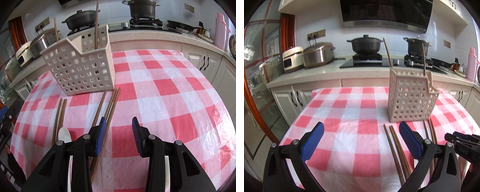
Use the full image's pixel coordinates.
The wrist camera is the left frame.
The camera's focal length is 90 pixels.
whats closer to the camera the cream perforated basket at x=82, y=71 or the white spoon at x=64, y=135 -> Closer: the white spoon
The spot at pixel x=161, y=50 — depth (mm)? -> Maybe 371 mm.
Report the depth value at the spot at pixel x=124, y=27. Measure in mm. -> It's about 387 mm away.
Measure the spot at pixel x=128, y=159 to the spot at pixel x=112, y=30, straight line. Measure in mm. -> Roughly 503 mm.
In this picture, how far from the camera is the spot at pixel x=112, y=30 (mm)? -> I'd estimate 370 mm.
